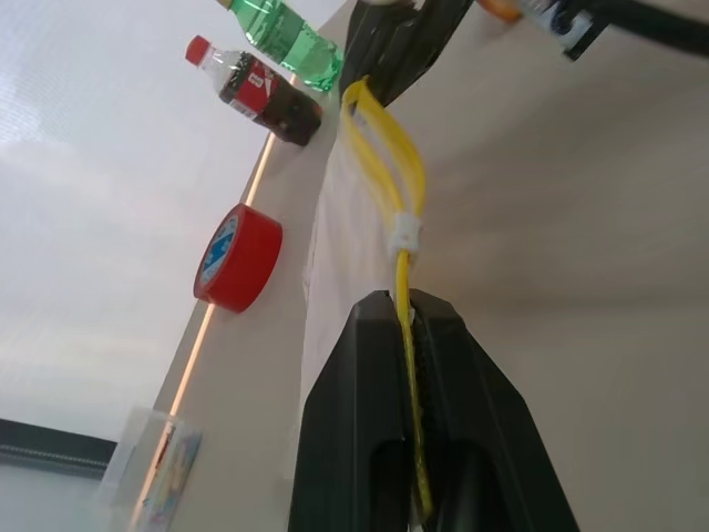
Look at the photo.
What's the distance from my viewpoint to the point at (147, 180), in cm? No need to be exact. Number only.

72

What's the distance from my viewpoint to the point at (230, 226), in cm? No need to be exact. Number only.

46

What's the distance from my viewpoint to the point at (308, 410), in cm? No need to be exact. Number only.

7

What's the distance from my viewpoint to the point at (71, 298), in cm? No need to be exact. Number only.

67

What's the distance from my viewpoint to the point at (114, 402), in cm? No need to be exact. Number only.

70

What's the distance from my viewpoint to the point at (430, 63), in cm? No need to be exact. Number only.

17

